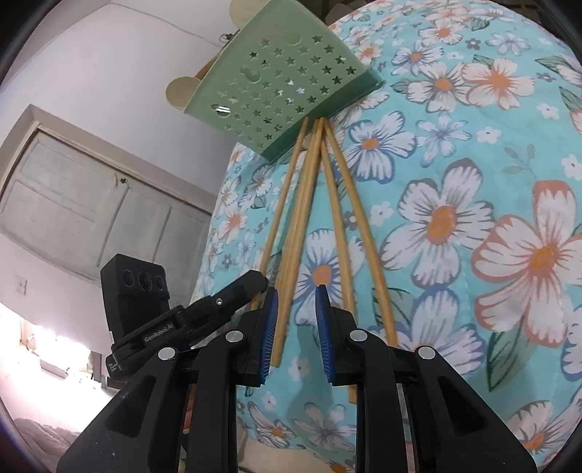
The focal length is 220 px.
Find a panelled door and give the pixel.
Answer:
[90, 204]

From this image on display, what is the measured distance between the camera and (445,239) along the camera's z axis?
9.8cm

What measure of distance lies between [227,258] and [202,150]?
5.207 feet

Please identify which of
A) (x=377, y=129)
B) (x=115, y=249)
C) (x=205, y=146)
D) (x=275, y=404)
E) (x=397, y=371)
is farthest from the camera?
(x=205, y=146)

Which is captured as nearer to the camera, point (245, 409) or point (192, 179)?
point (245, 409)

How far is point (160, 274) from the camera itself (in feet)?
0.732

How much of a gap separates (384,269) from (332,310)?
4.6 cm

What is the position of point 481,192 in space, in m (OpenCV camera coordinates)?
(0.098, -0.025, 0.087)

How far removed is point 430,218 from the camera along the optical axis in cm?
10.9

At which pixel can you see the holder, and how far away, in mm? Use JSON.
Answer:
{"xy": [279, 91], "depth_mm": 197}

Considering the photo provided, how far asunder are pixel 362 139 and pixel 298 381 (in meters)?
0.194

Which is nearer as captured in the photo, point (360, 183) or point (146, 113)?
point (360, 183)

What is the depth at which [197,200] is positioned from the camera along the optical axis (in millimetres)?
1645

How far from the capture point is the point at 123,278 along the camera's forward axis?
156mm

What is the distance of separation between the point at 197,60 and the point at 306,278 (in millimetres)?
2471

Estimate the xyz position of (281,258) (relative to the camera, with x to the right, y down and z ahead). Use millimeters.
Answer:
(-14, 17, 188)

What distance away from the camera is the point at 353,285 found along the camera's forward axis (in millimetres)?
132

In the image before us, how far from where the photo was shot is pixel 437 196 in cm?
10.8

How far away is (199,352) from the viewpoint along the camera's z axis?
0.071 m
